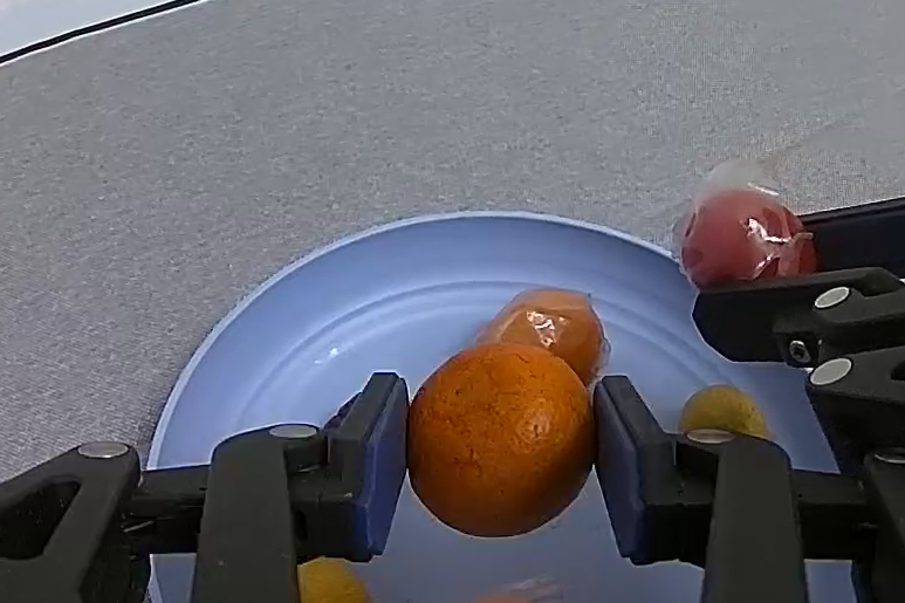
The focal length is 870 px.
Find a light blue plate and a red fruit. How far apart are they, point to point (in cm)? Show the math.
Light blue plate: pixel (299, 328), depth ≈ 26.1 cm
Red fruit: pixel (738, 240), depth ≈ 19.7 cm
Gap across the image ≈ 12.2 cm
Depth gap = 26.1 - 19.7 = 6.4 cm
Distance = sqrt(gap across the image^2 + depth gap^2) = sqrt(12.2^2 + 6.4^2) = 13.8 cm
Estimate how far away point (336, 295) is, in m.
0.271
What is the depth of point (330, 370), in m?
0.262
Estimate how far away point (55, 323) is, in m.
0.267
